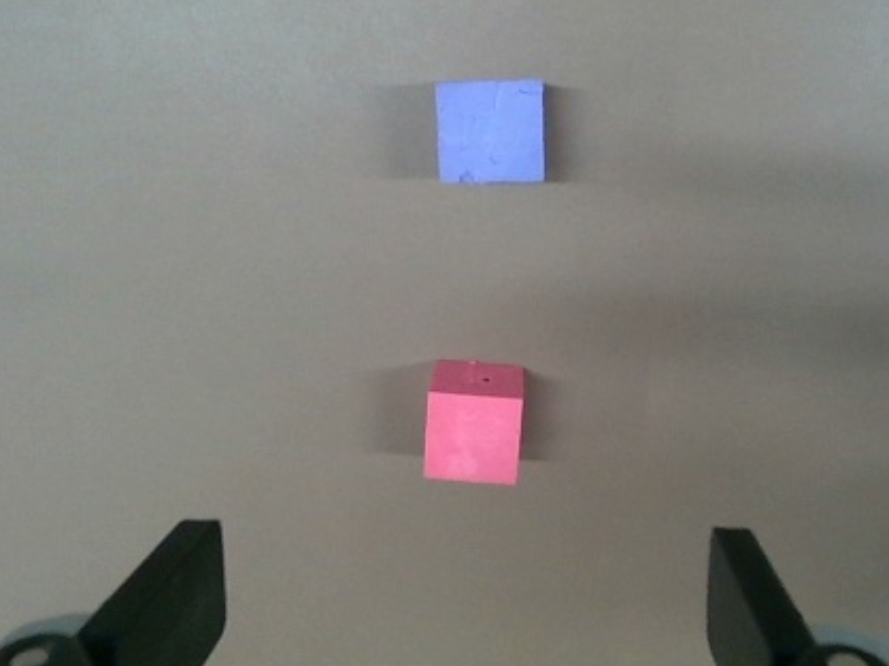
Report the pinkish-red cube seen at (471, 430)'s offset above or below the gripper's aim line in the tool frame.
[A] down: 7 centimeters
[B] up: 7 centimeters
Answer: [A] down: 7 centimeters
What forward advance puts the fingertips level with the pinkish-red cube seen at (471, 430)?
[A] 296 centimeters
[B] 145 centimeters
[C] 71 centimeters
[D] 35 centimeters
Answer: [D] 35 centimeters
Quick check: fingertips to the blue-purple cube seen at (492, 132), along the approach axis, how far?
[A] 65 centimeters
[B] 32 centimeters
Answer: [B] 32 centimeters
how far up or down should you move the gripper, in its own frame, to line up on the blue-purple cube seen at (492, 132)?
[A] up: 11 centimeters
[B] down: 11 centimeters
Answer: [A] up: 11 centimeters
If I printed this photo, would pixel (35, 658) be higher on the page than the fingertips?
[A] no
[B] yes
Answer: [A] no
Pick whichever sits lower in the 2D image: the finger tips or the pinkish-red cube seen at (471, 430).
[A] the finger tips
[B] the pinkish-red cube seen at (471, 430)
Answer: [A] the finger tips
